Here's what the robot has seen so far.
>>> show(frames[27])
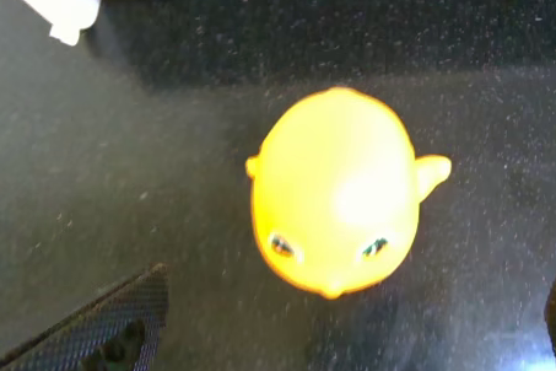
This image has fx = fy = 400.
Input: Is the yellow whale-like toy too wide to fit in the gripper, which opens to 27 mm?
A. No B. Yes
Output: B
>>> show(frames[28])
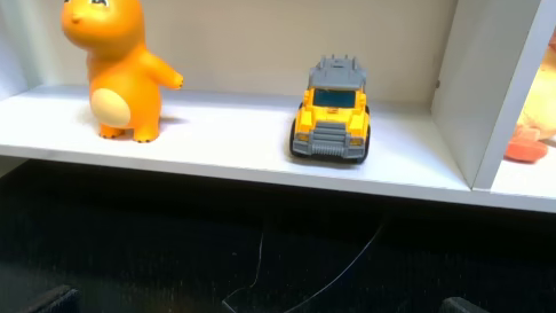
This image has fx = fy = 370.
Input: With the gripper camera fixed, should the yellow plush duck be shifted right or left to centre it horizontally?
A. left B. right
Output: A
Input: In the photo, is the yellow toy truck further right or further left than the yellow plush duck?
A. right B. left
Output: B
